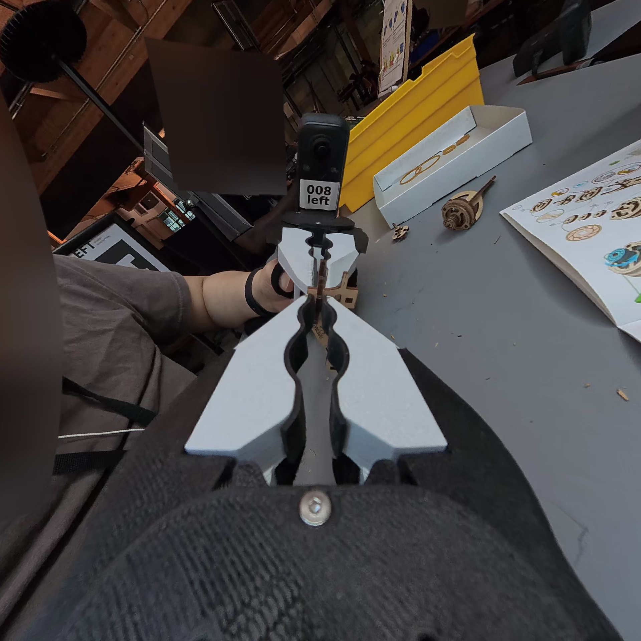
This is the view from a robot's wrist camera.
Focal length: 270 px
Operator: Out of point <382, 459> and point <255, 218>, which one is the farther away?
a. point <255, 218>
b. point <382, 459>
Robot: a
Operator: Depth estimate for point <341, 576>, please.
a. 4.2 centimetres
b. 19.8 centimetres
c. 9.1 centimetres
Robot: a
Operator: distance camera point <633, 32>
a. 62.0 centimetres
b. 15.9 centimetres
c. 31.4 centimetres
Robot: c
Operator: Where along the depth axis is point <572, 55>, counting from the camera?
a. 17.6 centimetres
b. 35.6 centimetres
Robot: b
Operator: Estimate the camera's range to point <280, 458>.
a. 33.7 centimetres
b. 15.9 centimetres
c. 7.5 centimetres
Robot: c
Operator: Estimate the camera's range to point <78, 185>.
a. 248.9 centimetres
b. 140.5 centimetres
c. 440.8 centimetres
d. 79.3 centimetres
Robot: c
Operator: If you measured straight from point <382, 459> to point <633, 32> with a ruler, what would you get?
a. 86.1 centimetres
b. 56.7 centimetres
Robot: b
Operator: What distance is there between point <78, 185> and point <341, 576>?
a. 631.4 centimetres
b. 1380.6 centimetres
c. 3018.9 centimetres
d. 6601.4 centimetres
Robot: a
